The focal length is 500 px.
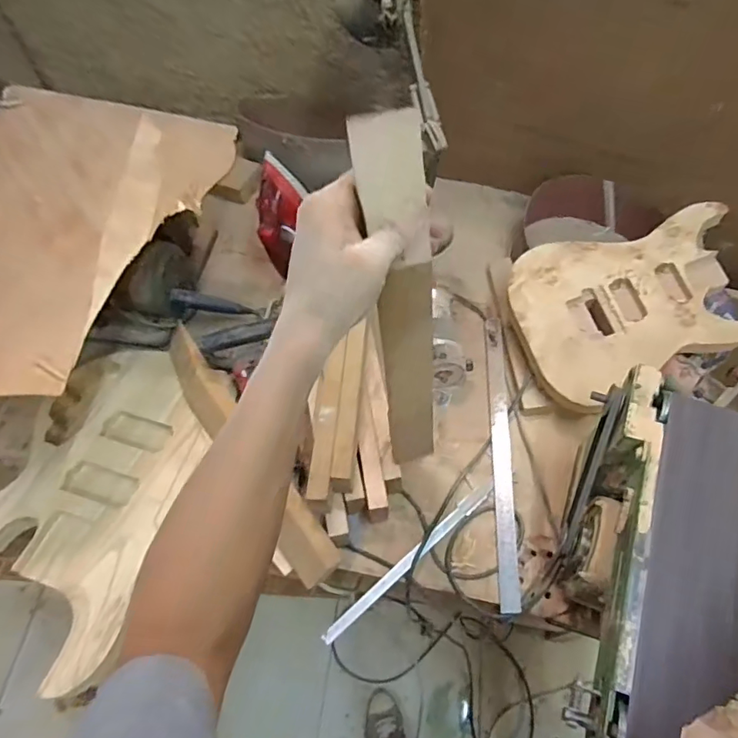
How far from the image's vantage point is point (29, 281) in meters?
0.72

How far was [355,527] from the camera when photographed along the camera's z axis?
2.504 feet

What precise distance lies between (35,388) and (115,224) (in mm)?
251

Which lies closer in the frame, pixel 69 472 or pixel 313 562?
pixel 313 562

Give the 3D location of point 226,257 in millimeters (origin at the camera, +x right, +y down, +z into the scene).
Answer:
(-269, -213, 1122)

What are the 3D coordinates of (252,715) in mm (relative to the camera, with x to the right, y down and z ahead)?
(-278, 873, 1232)

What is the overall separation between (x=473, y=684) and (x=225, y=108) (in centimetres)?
152.5

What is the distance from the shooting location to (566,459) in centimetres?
78.0

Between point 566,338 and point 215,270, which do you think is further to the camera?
point 215,270

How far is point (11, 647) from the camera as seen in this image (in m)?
1.34

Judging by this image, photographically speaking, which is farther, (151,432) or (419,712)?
(419,712)

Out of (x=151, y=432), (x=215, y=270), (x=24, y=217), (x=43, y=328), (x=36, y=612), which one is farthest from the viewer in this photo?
(x=36, y=612)

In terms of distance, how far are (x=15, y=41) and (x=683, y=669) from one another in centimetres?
162.4

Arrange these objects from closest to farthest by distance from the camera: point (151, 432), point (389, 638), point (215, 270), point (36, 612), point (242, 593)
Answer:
point (242, 593)
point (151, 432)
point (215, 270)
point (389, 638)
point (36, 612)

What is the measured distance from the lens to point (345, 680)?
1.21 m

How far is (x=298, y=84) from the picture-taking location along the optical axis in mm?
1241

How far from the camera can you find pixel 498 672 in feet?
3.87

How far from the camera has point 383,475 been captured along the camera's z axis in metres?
0.75

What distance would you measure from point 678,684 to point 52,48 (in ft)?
5.18

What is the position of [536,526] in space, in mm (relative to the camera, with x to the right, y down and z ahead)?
(269, 252, 734)

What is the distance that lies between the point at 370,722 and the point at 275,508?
107.3 cm

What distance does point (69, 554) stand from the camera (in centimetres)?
76.8

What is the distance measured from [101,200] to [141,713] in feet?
2.31
